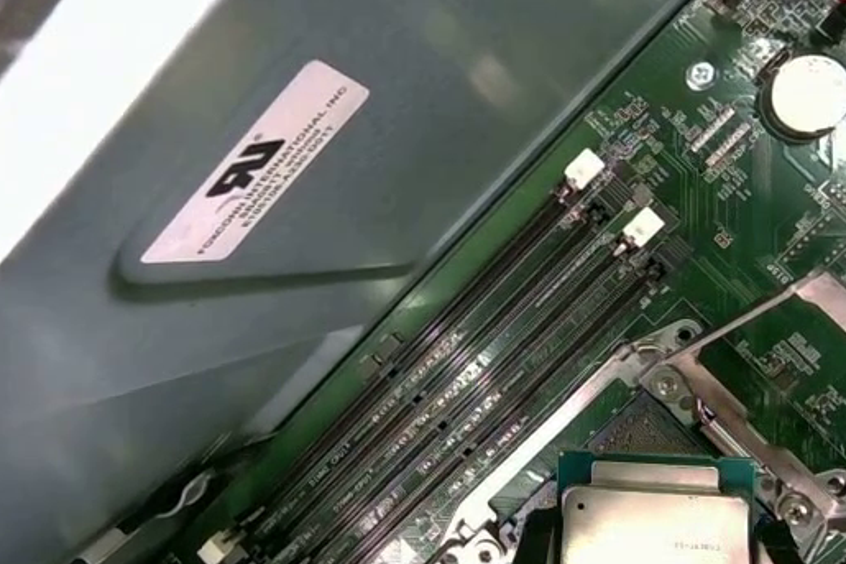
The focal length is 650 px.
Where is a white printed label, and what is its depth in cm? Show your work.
Position in the image: (322, 99)
Edges: (179, 262), (342, 75)
Apparent size = √((342 − 179)² + (262 − 75)²) = 248 px
Actual size ≈ 2.9 cm
Distance from the camera = focal length × actual size ÷ apparent size = 650 × 2.9 ÷ 248 = 7.6 cm
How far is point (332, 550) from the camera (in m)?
0.193
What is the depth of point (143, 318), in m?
0.080
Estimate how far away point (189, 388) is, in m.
0.120
